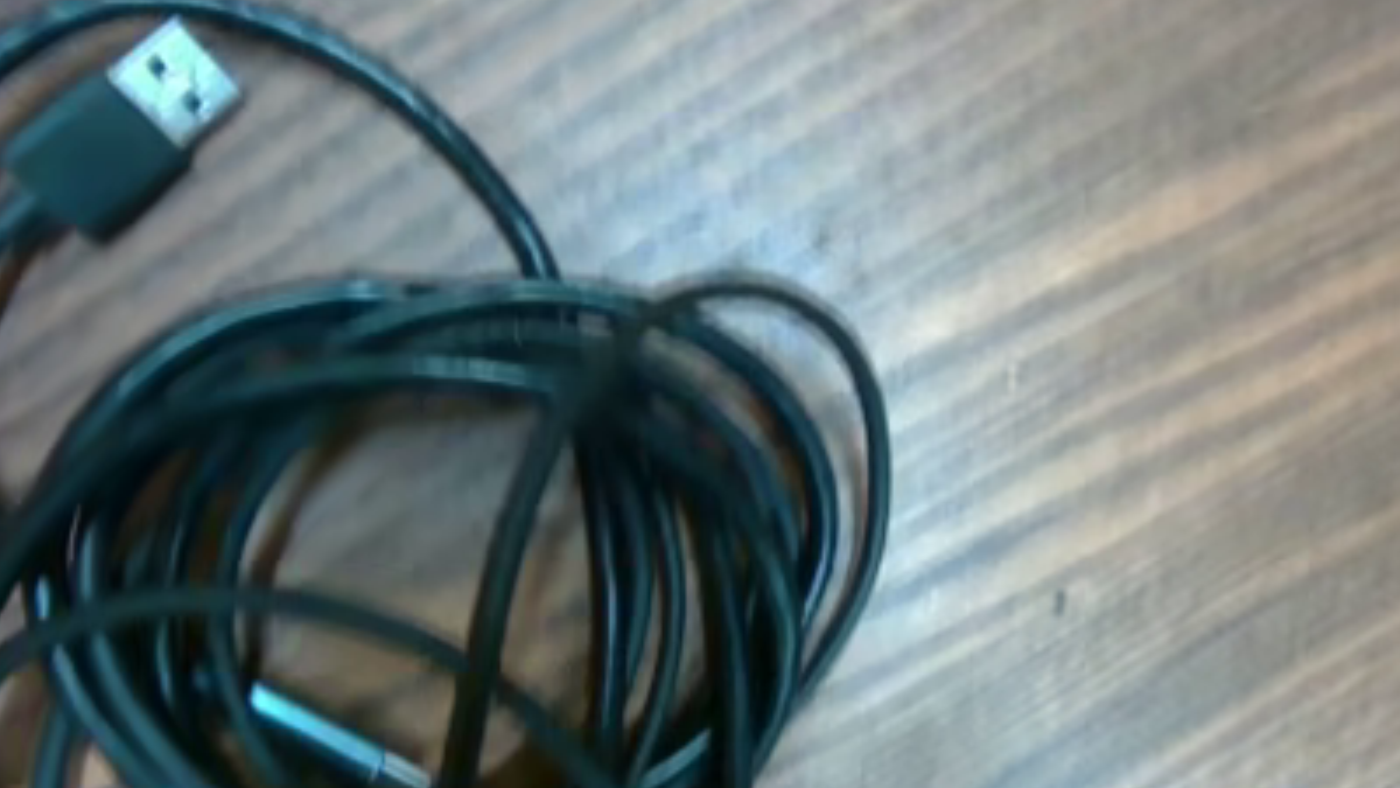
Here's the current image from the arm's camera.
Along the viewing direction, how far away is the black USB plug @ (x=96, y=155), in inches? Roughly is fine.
Estimated at 6 inches.
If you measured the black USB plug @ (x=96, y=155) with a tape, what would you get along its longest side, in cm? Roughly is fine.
3 centimeters or so.
